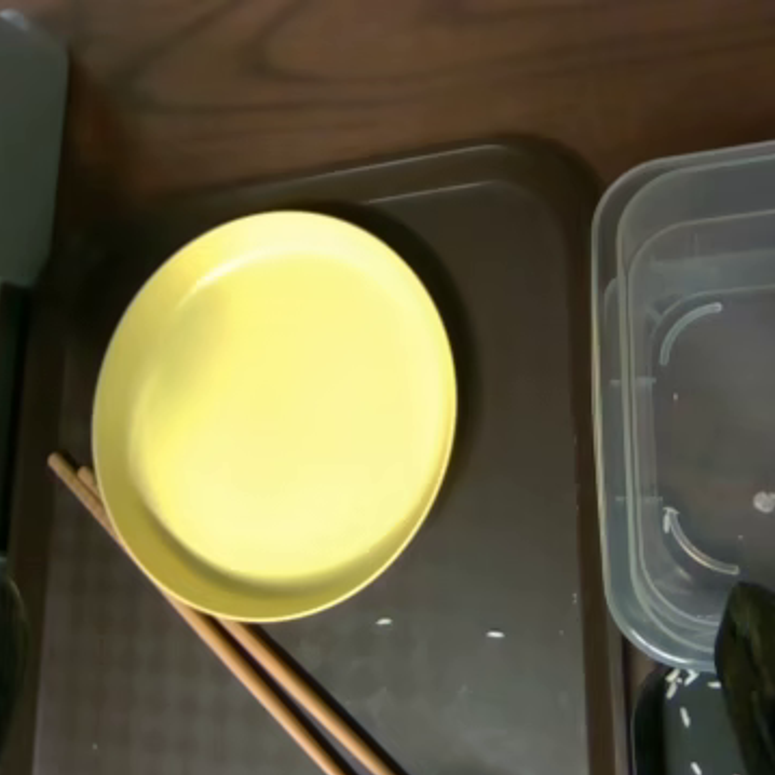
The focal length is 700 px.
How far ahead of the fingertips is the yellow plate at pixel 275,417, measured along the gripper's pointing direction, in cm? 22.3 centimeters
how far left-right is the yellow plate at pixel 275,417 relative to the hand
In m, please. 0.043 meters left
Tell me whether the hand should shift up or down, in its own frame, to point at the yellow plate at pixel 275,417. down
